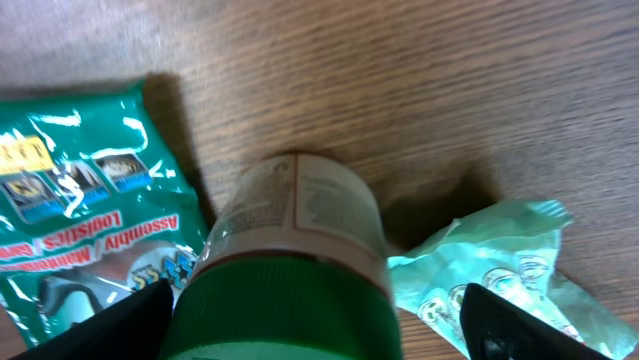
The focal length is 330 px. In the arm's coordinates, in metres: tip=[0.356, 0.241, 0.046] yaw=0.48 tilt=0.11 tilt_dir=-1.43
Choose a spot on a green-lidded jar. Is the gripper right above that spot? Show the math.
Green-lidded jar: pixel (285, 299)
Where the gripper would land: (321, 189)
Error right in the image ~ -0.006 m
Error up in the image ~ 0.021 m (measured in the arm's xy plane; from this camera angle, the point appears below the landing spot)
Image right, in the arm's axes = (cos(yaw), sin(yaw)) = (cos(0.48), sin(0.48)) = (0.887, 0.462)
Image up, in the arm's axes = (-sin(yaw), cos(yaw)) = (-0.462, 0.887)
Move = error right * image right + error up * image up = -0.006 * (0.887, 0.462) + 0.021 * (-0.462, 0.887) = (-0.015, 0.016) m
New position = tip + move = (0.356, 0.241) + (-0.015, 0.016) = (0.341, 0.257) m
Length of the move = sqrt((-0.015)**2 + 0.016**2) = 0.022 m
Lined up (within 0.02 m)? 0.022 >= 0.02, so no
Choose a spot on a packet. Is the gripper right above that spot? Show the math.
Packet: pixel (103, 229)
Where the gripper would land: (321, 189)
Error right in the image ~ -0.092 m
Error up in the image ~ -0.008 m
Image right, in the arm's axes = (cos(yaw), sin(yaw)) = (cos(0.48), sin(0.48)) = (0.887, 0.462)
Image up, in the arm's axes = (-sin(yaw), cos(yaw)) = (-0.462, 0.887)
Move = error right * image right + error up * image up = -0.092 * (0.887, 0.462) + (-0.008) * (-0.462, 0.887) = (-0.078, -0.050) m
New position = tip + move = (0.356, 0.241) + (-0.078, -0.050) = (0.278, 0.191) m
Length of the move = sqrt((-0.078)**2 + (-0.050)**2) = 0.093 m
Lined up (within 0.02 m)? 0.093 >= 0.02, so no
